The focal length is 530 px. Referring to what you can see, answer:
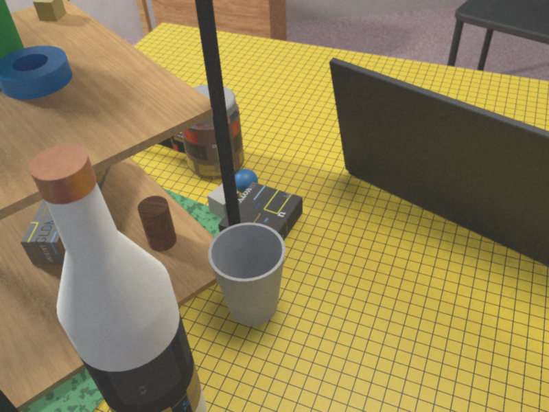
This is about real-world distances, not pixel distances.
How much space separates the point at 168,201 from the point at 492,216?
1.277ft

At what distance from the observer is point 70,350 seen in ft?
1.737

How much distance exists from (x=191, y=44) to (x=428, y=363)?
2.426 feet

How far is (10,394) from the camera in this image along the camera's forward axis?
0.498 meters

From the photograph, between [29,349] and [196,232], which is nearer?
[29,349]

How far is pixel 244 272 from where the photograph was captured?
57.2 centimetres

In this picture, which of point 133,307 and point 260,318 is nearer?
point 133,307

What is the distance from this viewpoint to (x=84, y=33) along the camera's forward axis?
56.8 cm

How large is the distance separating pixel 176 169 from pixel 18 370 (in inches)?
12.95

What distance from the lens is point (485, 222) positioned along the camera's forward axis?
1.977 ft

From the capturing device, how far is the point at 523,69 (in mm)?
2455

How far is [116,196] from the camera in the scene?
2.268 ft

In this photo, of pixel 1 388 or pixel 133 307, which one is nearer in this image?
pixel 133 307

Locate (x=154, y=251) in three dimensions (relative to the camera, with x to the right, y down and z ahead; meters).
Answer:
(-0.141, 0.053, 0.619)

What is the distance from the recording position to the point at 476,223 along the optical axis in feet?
2.016

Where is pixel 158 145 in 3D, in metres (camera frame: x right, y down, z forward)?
(-0.172, -0.089, 0.783)

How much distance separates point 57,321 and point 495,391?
1.444 feet
